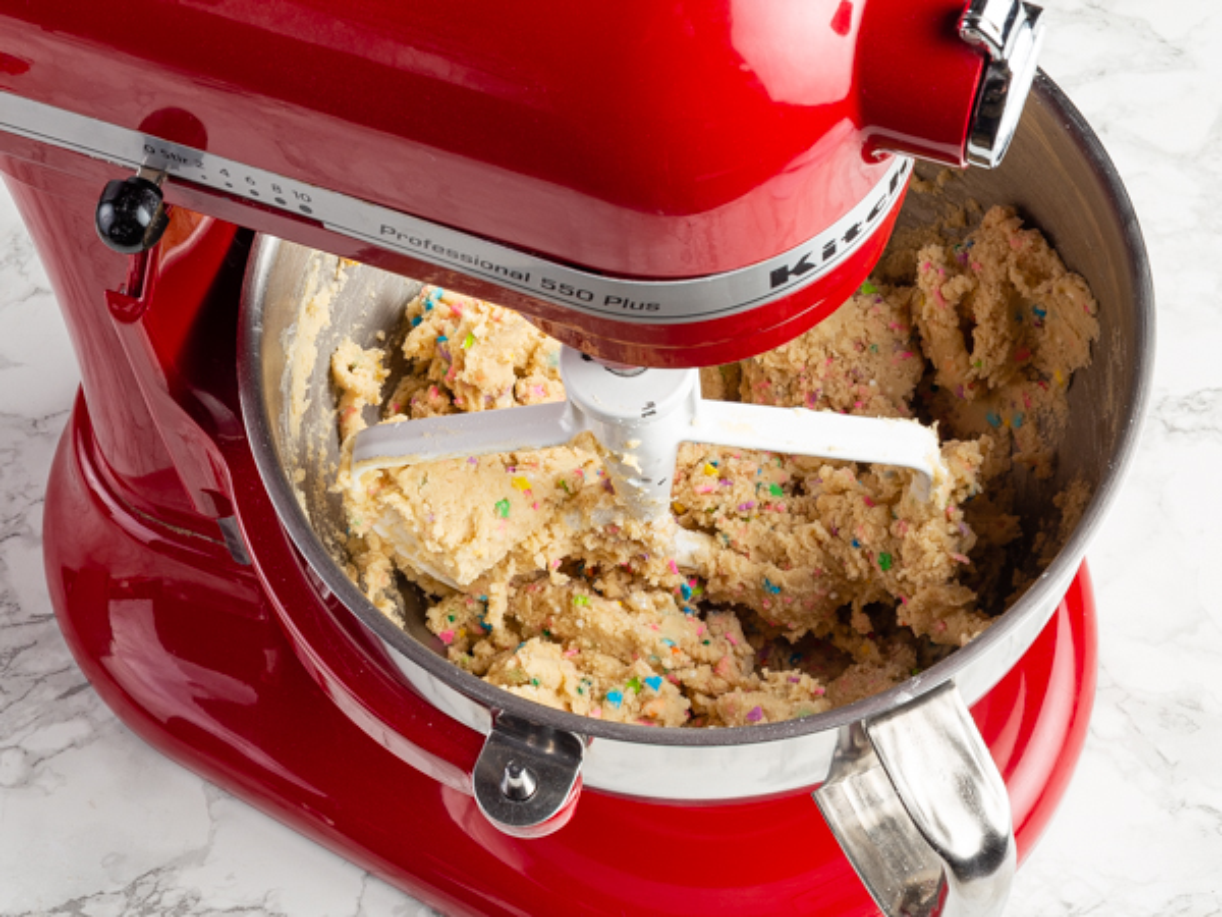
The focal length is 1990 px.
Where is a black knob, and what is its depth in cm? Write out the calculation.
Position in the image: (131, 214)
Edge pixels: (127, 253), (135, 176)
Span in the image = sqrt((135 - 127)^2 + (253 - 176)^2) = 77 px
Physical span ≈ 1.8 cm
Depth = focal length * physical span / span in the image = 1990 * 1.8 / 77 = 46.5 cm
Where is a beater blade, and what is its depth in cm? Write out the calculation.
Position in the image: (652, 439)
Edge pixels: (359, 435), (937, 443)
Span in the image = sqrt((937 - 359)^2 + (443 - 435)^2) = 578 px
Physical span ≈ 15.9 cm
Depth = focal length * physical span / span in the image = 1990 * 15.9 / 578 = 54.7 cm
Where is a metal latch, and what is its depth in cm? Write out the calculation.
Position in the image: (526, 775)
Edge pixels: (508, 832), (542, 726)
Span in the image = sqrt((542 - 508)^2 + (832 - 726)^2) = 111 px
Physical span ≈ 2.9 cm
Depth = focal length * physical span / span in the image = 1990 * 2.9 / 111 = 52.0 cm
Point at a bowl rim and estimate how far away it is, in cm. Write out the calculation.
Position in the image: (760, 732)
Edge pixels: (320, 577), (1135, 447)
Span in the image = sqrt((1135 - 320)^2 + (577 - 447)^2) = 825 px
Physical span ≈ 21.0 cm
Depth = focal length * physical span / span in the image = 1990 * 21.0 / 825 = 50.7 cm
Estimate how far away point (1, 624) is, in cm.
73.8
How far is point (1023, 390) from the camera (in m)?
0.63
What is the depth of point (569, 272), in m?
0.43
